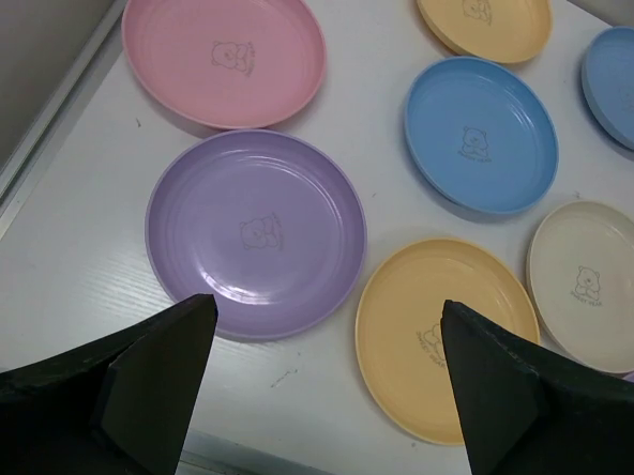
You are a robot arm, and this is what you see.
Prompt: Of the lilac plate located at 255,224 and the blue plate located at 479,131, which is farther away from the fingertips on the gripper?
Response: blue plate

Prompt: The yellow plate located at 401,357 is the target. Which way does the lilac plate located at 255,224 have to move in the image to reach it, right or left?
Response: right

